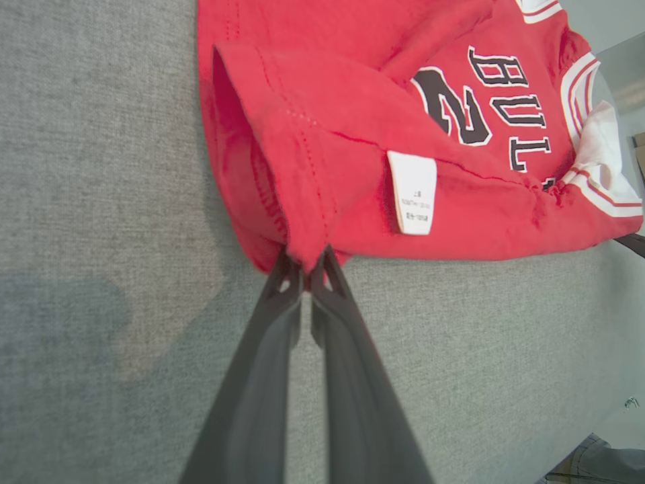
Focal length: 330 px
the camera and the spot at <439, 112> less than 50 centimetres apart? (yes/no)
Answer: Yes
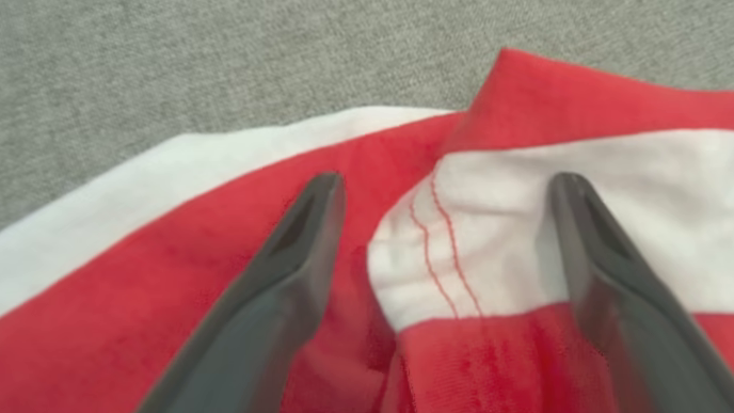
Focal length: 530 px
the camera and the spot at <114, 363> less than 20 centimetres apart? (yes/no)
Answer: Yes
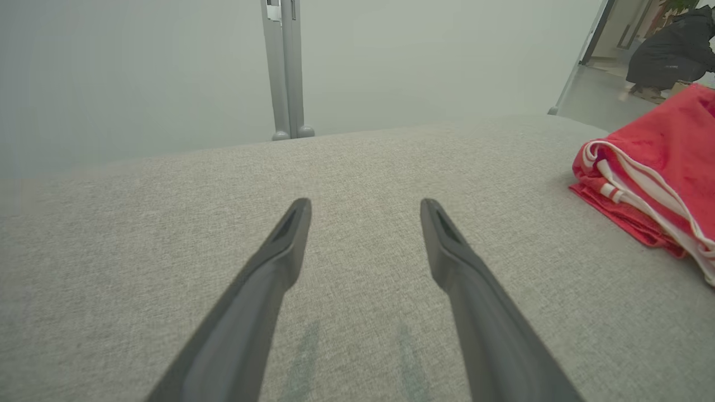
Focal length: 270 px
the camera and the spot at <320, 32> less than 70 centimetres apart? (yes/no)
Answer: Yes
